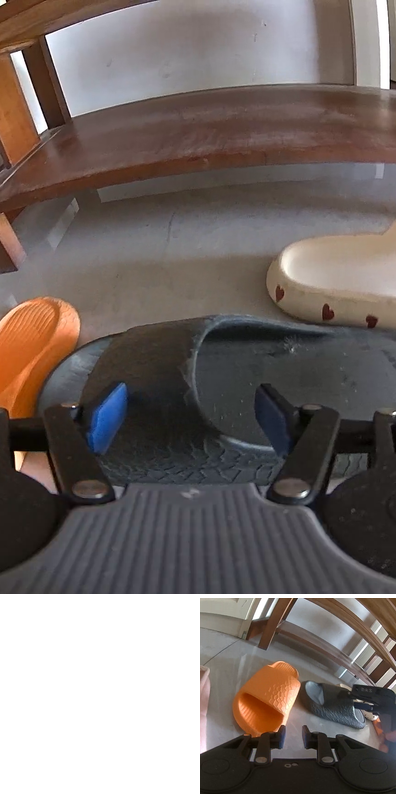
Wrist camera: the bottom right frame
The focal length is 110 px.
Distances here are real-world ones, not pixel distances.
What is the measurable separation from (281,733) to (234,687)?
0.547 feet

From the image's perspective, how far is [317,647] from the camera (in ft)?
1.208

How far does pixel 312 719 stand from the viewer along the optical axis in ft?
0.858

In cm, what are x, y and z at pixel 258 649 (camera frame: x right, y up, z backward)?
(-13.9, 17.0, -35.8)

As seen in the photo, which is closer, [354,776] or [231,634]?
[354,776]

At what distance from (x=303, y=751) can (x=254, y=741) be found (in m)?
0.135

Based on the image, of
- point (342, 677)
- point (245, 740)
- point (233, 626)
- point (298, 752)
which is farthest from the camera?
point (342, 677)

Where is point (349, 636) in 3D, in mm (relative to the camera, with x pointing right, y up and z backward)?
(341, 395, -599)

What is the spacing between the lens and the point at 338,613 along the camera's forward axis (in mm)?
366

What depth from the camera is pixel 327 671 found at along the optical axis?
53.2 centimetres

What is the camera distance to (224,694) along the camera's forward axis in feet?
0.608

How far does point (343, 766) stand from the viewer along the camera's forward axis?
1.99 inches

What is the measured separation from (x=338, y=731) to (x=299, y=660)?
31.8cm

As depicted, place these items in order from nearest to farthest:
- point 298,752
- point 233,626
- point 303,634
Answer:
point 298,752 → point 233,626 → point 303,634

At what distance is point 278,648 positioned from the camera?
433 millimetres

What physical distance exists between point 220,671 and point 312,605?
608 millimetres

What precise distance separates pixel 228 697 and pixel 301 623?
0.606 meters

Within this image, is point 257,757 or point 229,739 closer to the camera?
point 257,757

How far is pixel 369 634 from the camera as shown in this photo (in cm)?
33.3

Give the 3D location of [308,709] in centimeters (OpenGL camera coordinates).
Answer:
(2.6, -3.3, -27.2)

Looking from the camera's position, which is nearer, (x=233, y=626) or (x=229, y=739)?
(x=229, y=739)

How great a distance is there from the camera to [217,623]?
26.4cm
